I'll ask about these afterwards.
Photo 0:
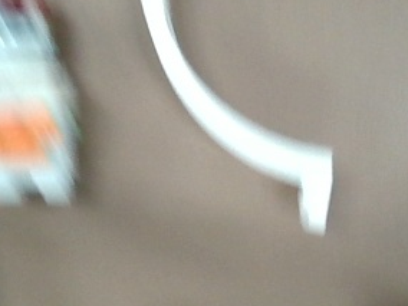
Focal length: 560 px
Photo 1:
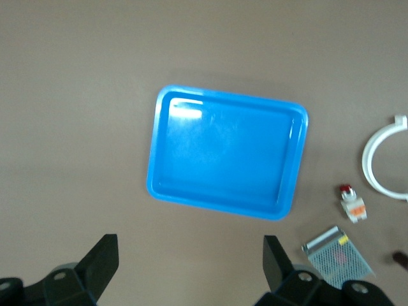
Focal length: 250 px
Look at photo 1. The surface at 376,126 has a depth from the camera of 547mm.
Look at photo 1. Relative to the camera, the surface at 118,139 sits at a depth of 598mm.
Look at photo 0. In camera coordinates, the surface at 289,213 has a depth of 236mm.
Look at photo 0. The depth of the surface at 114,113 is 235mm.
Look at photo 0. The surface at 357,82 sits 227mm from the camera.
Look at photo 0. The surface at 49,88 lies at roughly 210mm from the camera.
